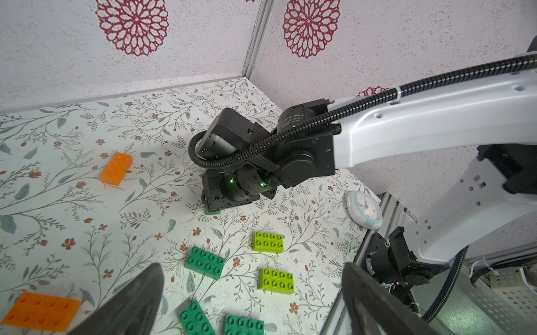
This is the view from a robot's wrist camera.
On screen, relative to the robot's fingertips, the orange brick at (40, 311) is lower.
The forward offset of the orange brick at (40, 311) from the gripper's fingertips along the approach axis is 7.0 cm.
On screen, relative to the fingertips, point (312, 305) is lower.
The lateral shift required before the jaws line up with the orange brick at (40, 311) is 27.1 cm left.
